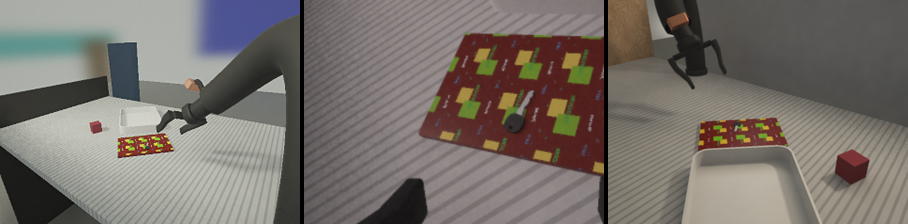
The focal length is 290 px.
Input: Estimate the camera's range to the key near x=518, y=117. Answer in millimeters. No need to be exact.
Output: It's 273 mm away.
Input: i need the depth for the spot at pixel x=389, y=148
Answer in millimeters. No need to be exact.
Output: That's 364 mm.
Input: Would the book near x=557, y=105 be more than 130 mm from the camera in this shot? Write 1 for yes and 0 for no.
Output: 1
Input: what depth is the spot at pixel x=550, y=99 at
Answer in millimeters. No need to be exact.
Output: 266 mm.
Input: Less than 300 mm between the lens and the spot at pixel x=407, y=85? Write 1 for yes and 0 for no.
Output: 0
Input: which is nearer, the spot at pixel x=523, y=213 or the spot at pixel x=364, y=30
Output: Pretty sure it's the spot at pixel x=523, y=213.
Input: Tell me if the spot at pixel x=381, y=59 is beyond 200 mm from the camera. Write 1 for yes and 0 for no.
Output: 1
